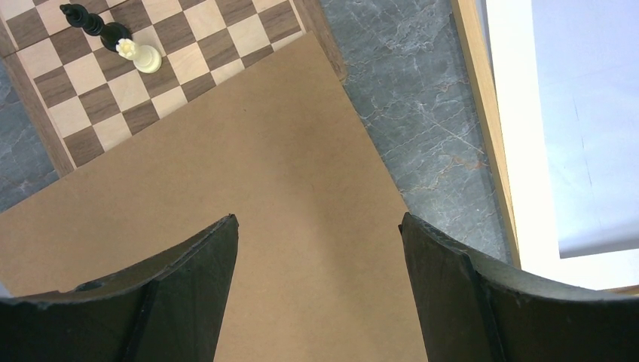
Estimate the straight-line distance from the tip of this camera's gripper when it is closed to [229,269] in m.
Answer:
0.044

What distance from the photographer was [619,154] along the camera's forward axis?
32.4cm

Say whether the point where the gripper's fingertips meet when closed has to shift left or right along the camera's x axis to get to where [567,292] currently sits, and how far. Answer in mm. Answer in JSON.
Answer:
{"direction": "right", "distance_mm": 52}

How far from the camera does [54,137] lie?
304mm

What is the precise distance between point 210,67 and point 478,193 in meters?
0.287

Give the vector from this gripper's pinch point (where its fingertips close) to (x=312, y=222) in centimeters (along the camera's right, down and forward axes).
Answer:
(-1.0, 2.0, 16.6)

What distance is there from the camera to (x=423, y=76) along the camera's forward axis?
323 mm

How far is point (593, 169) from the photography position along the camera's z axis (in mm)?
324

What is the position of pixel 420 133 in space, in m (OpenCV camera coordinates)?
(0.095, -0.049, 0.326)

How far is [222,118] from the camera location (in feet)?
0.983

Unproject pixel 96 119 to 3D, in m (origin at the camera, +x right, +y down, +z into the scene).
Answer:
(-0.215, -0.059, 0.303)

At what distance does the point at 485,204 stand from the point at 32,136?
1.530 ft

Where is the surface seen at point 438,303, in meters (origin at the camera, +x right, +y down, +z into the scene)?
(0.036, 0.039, 0.104)

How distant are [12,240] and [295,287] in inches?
10.85

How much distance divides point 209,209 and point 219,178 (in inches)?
1.24

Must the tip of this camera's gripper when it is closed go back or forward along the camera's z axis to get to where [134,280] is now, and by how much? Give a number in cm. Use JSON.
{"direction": "back", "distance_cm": 7.1}

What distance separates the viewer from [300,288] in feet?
1.061

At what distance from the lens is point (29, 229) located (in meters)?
0.310

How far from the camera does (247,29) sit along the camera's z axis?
0.296 meters

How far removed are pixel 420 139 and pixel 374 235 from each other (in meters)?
0.107

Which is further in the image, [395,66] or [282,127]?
[395,66]

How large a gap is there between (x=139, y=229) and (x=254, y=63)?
0.630 ft

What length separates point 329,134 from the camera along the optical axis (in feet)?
0.997

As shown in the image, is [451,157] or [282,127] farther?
[451,157]

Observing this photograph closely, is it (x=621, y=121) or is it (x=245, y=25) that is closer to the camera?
(x=245, y=25)
